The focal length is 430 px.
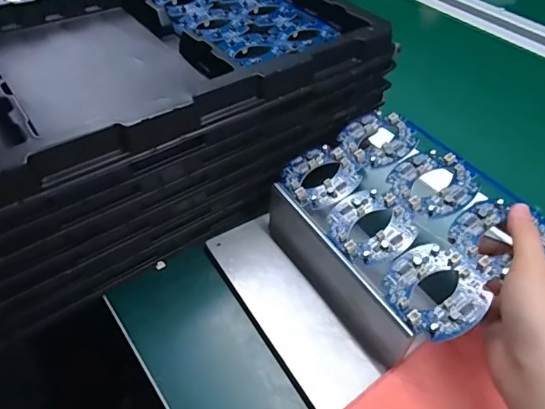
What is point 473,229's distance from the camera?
321 millimetres

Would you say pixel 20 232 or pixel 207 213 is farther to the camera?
pixel 207 213

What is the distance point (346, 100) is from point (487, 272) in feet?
0.750

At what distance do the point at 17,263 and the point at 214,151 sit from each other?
0.169m

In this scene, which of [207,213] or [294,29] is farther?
[294,29]

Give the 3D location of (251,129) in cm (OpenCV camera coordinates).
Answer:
(-1.8, -6.6, 37.6)

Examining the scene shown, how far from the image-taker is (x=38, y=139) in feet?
0.943

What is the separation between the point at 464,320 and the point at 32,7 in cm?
49.2

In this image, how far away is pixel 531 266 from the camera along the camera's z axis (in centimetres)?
27.8

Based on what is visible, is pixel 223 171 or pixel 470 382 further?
pixel 223 171

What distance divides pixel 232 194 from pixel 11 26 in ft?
0.900

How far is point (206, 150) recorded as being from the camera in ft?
1.175

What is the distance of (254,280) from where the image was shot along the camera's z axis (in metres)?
0.385

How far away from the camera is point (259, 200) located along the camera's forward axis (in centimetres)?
45.3

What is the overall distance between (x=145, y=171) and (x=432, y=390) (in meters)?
0.269

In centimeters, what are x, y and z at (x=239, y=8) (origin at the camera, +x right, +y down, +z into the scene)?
(-3.7, -21.9, 47.8)

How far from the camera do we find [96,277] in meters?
0.365

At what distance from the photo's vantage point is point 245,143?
38.4 centimetres

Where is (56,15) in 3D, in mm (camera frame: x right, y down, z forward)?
(-225, -197, 450)

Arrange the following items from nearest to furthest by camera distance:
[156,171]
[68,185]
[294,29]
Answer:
[68,185] < [156,171] < [294,29]

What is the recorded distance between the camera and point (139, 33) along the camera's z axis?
1.476 feet

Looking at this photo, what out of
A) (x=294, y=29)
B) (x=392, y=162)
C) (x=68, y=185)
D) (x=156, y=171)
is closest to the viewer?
(x=68, y=185)

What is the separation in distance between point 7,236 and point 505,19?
1.063 meters
